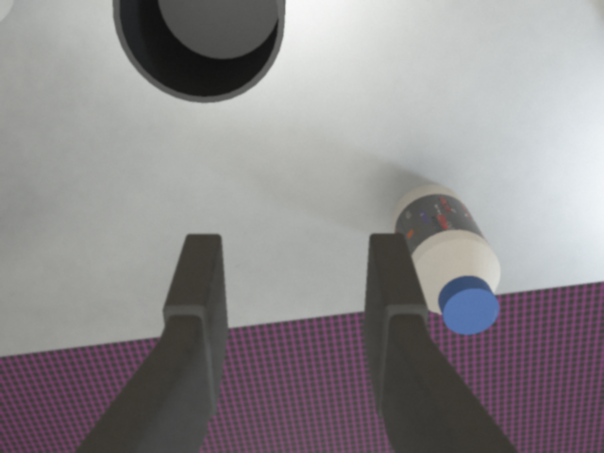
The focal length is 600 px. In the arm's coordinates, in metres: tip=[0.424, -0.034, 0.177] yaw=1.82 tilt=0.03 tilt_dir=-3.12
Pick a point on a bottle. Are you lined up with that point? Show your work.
Bottle: at (449, 258)
Going straight down, the gripper lands at: (291, 41)
Error right in the image: about 0.087 m
Error up in the image: about -0.103 m
Image right, in the arm's axes = (cos(yaw), sin(yaw)) = (cos(1.82), sin(1.82)) = (-0.247, 0.969)
Image up, in the arm's axes = (-sin(yaw), cos(yaw)) = (-0.969, -0.247)
Move = error right * image right + error up * image up = 0.087 * (-0.247, 0.969) + (-0.103) * (-0.969, -0.247) = (0.078, 0.110) m
Target = tip + move = (0.424, -0.034) + (0.078, 0.110) = (0.502, 0.076) m
Distance to move = sqrt(0.078^2 + 0.110^2) = 0.135 m
Lined up (within 0.02 m)? 0.135 >= 0.02, so no
